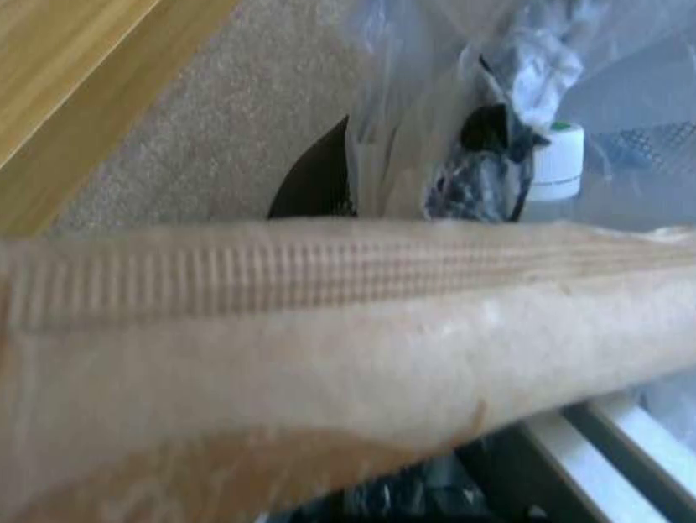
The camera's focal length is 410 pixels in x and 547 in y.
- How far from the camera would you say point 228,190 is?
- Roughly 37.4 centimeters.
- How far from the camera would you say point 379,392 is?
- Roughly 7.2 centimeters.
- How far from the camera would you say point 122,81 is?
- Roughly 30.6 centimeters.
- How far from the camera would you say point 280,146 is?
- Roughly 40.2 centimeters.
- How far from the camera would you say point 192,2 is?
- Roughly 34.2 centimeters.
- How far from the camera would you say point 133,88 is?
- Roughly 32.5 centimeters.
